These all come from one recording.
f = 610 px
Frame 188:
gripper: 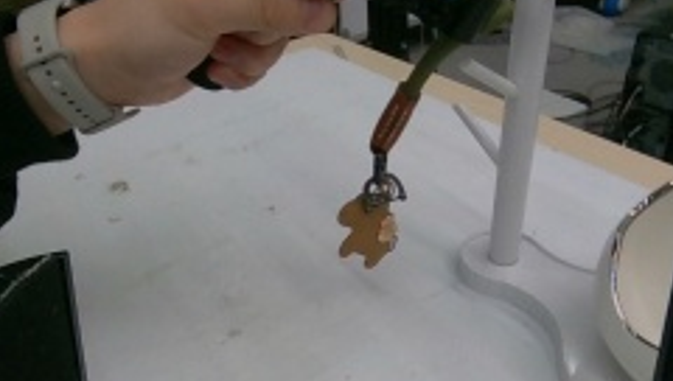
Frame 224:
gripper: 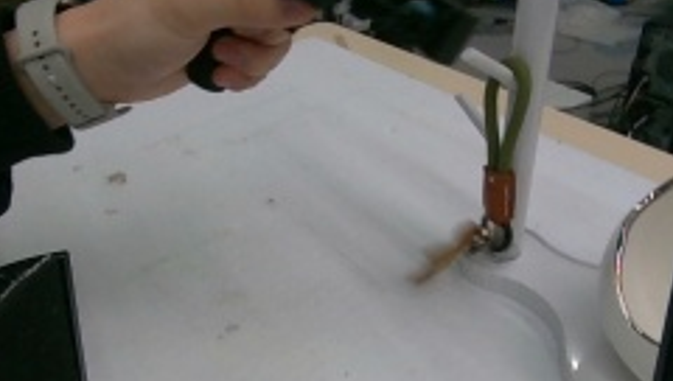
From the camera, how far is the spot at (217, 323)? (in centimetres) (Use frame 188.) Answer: 39.7
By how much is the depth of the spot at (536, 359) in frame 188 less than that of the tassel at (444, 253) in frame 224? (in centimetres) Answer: 7.2
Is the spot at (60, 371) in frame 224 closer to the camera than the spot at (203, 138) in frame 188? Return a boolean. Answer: True
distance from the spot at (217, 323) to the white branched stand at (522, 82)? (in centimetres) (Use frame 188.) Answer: 23.9
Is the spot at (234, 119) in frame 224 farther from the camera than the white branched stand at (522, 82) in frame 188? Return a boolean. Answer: True
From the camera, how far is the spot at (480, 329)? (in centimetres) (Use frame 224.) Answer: 37.3
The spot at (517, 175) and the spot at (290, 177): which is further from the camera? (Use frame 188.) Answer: spot at (290, 177)
